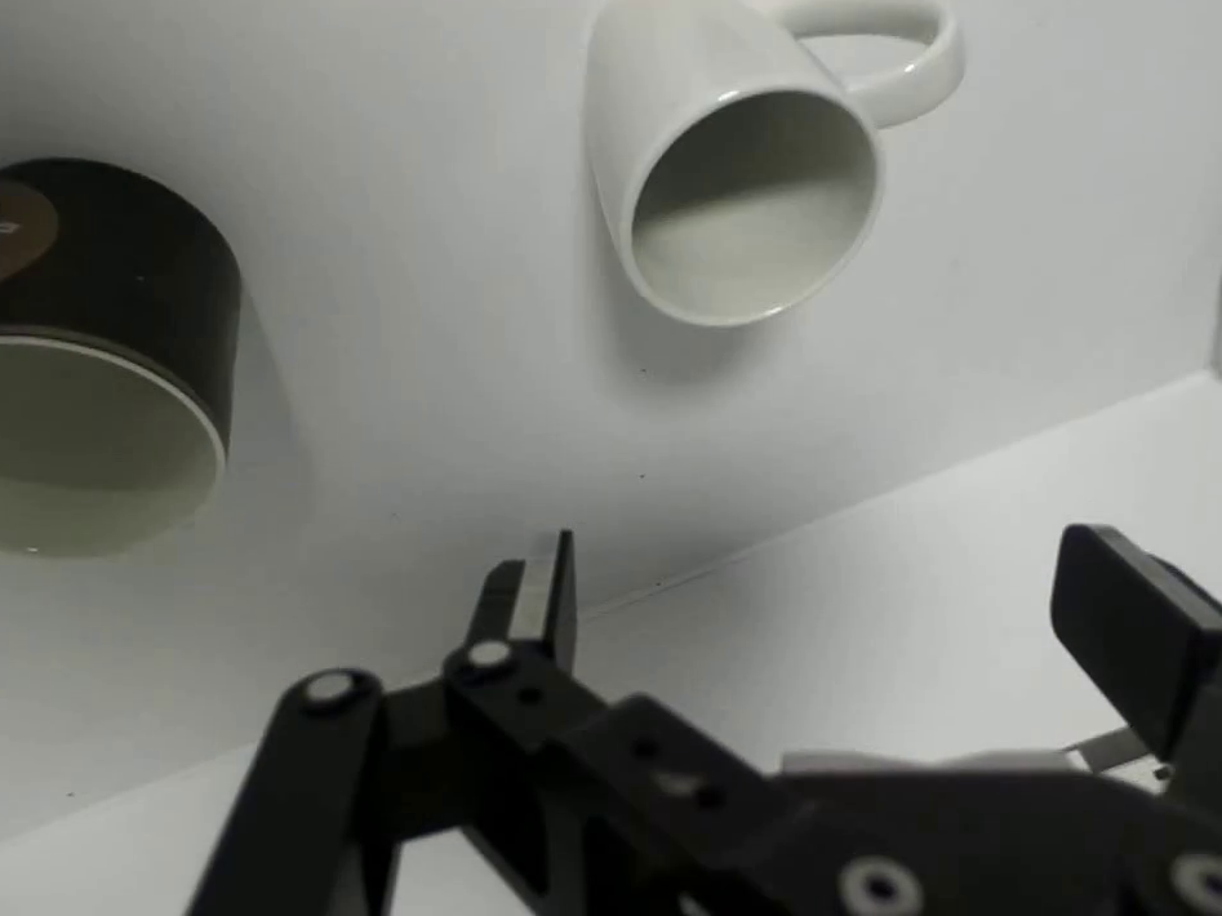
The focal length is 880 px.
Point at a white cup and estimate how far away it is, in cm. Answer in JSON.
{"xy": [662, 116], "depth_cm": 20.9}
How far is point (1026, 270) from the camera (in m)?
0.41
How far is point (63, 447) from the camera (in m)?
0.29
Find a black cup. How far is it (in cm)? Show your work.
Pixel: (121, 271)
Opposite edges: (26, 553), (60, 158)
Size in pixels = sqrt((60 - 26)^2 + (553 - 158)^2) = 396 px
True size: about 12.1 cm
Distance from the camera = focal length * true size / size in pixels = 880 * 12.1 / 396 = 26.9 cm
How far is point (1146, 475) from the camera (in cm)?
48.4
